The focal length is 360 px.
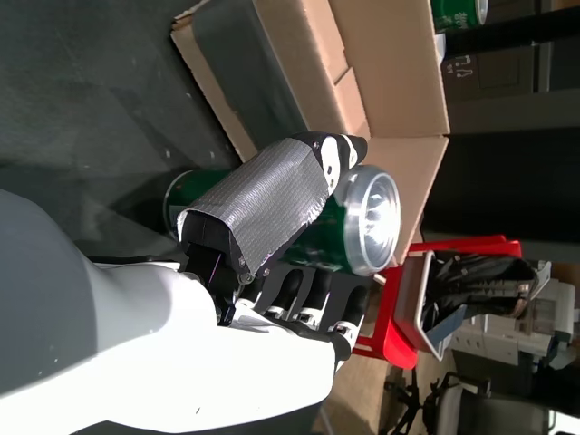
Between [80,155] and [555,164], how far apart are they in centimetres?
261.2

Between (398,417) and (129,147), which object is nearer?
(129,147)

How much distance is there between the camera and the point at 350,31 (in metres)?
0.362

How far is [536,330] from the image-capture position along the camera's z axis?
10.751 feet

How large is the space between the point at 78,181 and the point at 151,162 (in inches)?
1.69

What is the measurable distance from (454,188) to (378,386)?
1502 mm

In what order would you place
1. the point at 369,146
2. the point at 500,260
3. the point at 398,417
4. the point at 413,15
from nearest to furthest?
the point at 413,15 → the point at 369,146 → the point at 500,260 → the point at 398,417

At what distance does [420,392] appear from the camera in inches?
112.10

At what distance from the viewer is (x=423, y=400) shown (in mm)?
2748

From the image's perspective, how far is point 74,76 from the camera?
6.65 inches

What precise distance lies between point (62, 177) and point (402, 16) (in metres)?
0.314

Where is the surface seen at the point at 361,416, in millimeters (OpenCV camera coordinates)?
(421, 1203, 2169)

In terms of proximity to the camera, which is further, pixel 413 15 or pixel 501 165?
pixel 501 165

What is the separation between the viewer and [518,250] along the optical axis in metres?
1.177

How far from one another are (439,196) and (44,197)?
2.861 metres

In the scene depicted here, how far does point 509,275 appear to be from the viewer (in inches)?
47.00

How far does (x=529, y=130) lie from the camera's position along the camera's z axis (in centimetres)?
202.9

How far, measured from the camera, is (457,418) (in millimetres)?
2387

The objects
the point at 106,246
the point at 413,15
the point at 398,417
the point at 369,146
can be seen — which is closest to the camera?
the point at 106,246

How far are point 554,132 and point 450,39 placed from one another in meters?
1.746

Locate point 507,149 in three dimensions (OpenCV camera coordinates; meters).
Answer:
(1.337, -0.441, 2.194)

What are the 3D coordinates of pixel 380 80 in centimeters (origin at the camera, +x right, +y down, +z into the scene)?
(9.5, -15.1, 38.4)

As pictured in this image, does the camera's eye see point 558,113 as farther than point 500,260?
Yes
